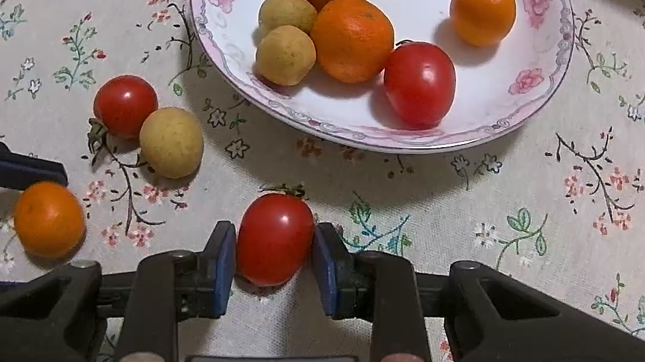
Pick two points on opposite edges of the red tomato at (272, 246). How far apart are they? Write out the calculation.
Real size ≈ 3.4 cm
Endpoints: (263, 287), (285, 192)
Size in pixels = sqrt((285 - 263)^2 + (287 - 192)^2) = 98 px
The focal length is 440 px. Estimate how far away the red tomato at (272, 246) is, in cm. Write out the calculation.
Distance = focal length * real size / size in pixels = 440 * 3.4 / 98 = 15.3 cm
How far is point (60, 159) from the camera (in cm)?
19.4
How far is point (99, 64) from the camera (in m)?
0.219
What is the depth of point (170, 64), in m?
0.215
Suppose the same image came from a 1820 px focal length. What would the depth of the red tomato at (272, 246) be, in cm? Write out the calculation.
Distance = focal length * real size / size in pixels = 1820 * 3.4 / 98 = 63.1 cm
